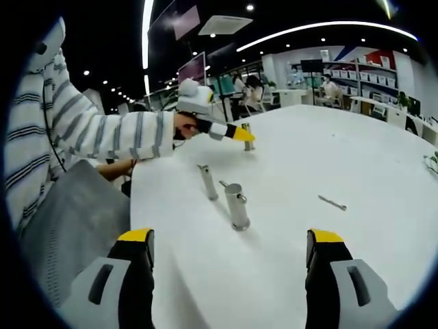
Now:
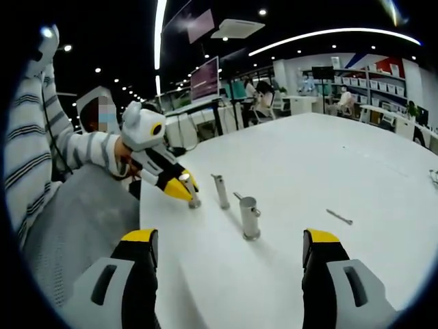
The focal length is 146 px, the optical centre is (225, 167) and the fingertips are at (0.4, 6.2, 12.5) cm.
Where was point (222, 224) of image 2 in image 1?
[211, 215]
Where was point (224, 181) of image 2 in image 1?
[211, 171]
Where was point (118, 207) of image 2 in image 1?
[110, 206]
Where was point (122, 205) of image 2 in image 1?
[114, 203]
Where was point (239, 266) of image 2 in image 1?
[230, 257]
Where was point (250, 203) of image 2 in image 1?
[235, 190]
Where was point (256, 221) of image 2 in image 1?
[244, 209]
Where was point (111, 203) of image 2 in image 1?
[103, 202]
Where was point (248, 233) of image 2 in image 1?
[237, 223]
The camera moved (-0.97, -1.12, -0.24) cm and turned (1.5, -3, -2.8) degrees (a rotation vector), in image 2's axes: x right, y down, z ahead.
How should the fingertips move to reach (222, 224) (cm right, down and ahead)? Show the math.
In image 1: (211, 215)
Lens distortion: small
Corrected for the turn = (211, 215) rotated by (-1.5, 3, 2.8) degrees = (216, 219)
Parallax in x = 216 - 222 = -6 px, too small to triangulate
Depth: about 21.5 cm
Right of the camera: about -0.5 cm
Down from the camera: about 8.9 cm
From the fingertips = (right, down, depth) - fingertips = (-0.5, 8.9, 21.5) - (0.4, 6.2, 12.5) = (-0.9, 2.7, 9.0) cm
Between the fingers? no
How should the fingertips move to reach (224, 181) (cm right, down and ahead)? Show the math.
In image 1: (211, 171)
Lens distortion: small
Corrected for the turn = (211, 171) rotated by (-1.5, 3, 2.8) degrees = (218, 174)
Parallax in y = 174 - 181 = -7 px, too small to triangulate
Depth: about 32.1 cm
Right of the camera = (x - centre x) * depth / focal length = (224 - 225) * 32.1 / 146 = -0.2 cm
Down from the camera = (y - centre y) * depth / focal length = (181 - 167) * 32.1 / 146 = 3.1 cm
From the fingertips = (right, down, depth) - fingertips = (-0.2, 3.1, 32.1) - (0.4, 6.2, 12.5) = (-0.6, -3.1, 19.6) cm
Between the fingers? no
